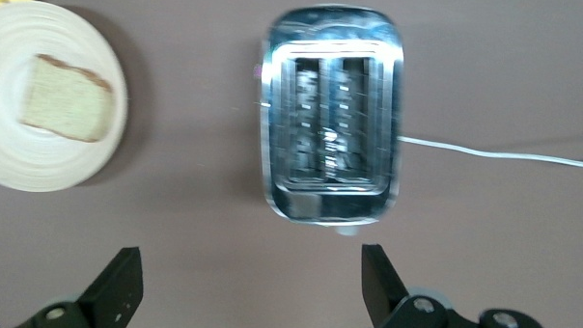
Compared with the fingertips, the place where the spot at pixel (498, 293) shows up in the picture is lower.
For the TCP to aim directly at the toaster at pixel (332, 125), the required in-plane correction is 7.5 centimeters to the right and 2.0 centimeters up.
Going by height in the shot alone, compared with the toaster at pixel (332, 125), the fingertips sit lower.
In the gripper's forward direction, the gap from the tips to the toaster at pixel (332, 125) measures 25.2 centimeters.
